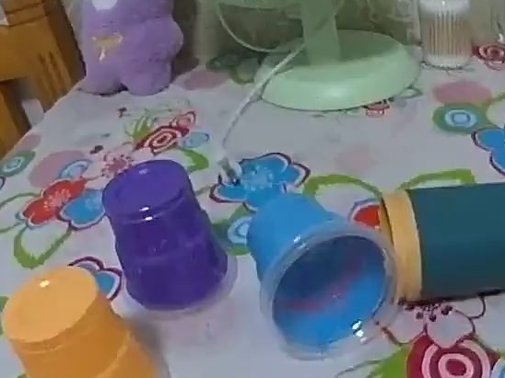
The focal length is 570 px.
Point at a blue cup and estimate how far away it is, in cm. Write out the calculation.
Position in the image: (324, 270)
Edges: (306, 196), (343, 344)
Apparent span = √((343 − 306)² + (344 − 196)²) = 153 px
Real span ≈ 8.6 cm
Distance from the camera = focal length × real span / apparent span = 570 × 8.6 / 153 = 32.0 cm
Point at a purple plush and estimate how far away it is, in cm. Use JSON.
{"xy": [130, 34], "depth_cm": 60.4}
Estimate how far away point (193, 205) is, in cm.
33.2
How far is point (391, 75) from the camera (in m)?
0.518
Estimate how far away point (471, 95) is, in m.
0.487
